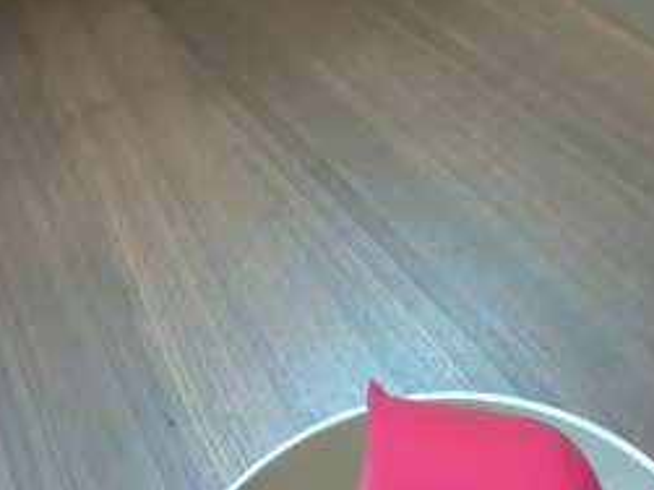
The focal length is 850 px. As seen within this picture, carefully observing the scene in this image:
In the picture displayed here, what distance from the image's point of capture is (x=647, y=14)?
558 mm

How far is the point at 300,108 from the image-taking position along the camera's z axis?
0.60 m

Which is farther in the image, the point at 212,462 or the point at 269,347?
the point at 269,347

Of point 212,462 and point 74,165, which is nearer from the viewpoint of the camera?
point 212,462

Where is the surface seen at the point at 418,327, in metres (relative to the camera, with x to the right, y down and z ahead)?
(0.047, 0.043, 0.433)

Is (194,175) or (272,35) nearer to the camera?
(194,175)

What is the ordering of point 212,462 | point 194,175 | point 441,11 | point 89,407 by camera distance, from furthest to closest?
point 441,11 > point 194,175 > point 89,407 > point 212,462

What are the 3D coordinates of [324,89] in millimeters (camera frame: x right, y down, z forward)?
(-1, -109, 607)

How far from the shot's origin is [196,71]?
66.2 cm

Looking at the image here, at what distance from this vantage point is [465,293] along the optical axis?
17.41 inches

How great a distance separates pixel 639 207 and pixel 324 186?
0.19 m

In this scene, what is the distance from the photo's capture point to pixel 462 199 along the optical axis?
0.49 metres

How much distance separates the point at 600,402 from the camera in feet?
1.24

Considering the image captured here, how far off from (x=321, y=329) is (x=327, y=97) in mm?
214

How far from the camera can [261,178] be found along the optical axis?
54.8 centimetres

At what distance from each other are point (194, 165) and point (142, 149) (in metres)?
0.05

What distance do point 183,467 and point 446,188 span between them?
0.22 m

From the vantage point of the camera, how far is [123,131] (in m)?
0.62

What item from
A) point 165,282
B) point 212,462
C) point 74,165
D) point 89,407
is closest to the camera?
point 212,462

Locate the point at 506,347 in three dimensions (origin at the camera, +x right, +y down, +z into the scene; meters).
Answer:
(0.089, 0.051, 0.411)

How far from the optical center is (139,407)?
0.43 metres

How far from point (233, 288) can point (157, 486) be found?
12.6 cm

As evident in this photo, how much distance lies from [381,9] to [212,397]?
37.2 cm
